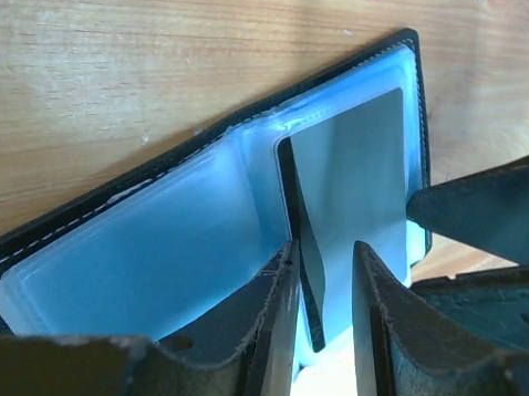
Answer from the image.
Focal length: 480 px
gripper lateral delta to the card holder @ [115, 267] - 51 mm left
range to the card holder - 118 mm
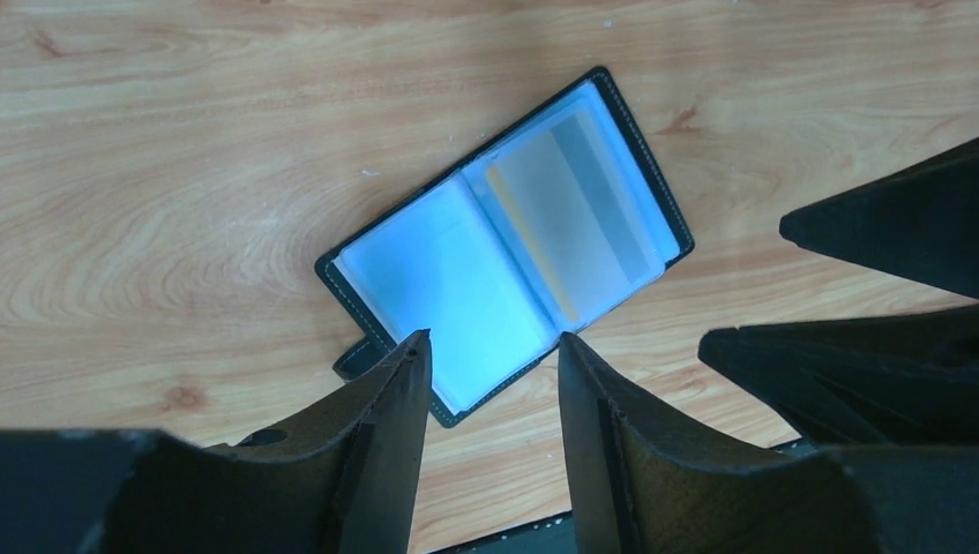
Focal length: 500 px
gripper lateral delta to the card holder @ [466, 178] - 13 mm left
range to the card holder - 216 mm
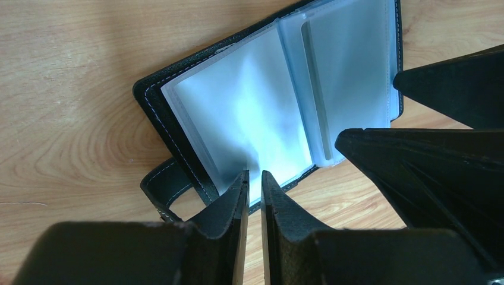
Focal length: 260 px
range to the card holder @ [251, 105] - 129 mm
